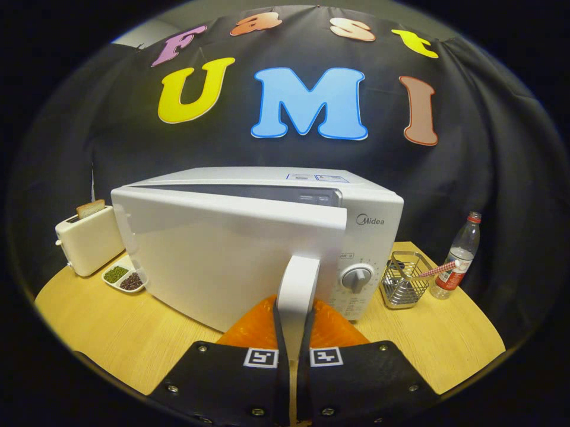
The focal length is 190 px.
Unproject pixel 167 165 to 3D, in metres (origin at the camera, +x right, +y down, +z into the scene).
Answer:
(-0.425, -0.201, 0.590)

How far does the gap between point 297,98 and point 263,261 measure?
564 millimetres

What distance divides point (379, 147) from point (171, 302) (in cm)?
65.9

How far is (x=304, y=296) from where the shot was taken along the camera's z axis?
0.351 ft

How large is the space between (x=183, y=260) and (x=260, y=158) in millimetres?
469

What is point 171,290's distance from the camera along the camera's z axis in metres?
0.22

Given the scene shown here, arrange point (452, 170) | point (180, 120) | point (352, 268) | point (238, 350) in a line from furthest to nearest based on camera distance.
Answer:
1. point (180, 120)
2. point (452, 170)
3. point (352, 268)
4. point (238, 350)

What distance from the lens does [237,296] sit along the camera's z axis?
0.17m

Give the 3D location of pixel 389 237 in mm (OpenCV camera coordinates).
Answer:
(114, 29, 189)

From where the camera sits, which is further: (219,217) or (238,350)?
(219,217)

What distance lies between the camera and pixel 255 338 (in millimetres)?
81

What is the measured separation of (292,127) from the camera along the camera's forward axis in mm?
526

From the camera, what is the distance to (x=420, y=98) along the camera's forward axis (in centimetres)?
40.6

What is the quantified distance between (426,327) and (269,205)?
352 mm

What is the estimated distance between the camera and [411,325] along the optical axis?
0.23m

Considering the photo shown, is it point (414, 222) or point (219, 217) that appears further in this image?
point (414, 222)

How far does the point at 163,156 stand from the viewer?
57.8cm
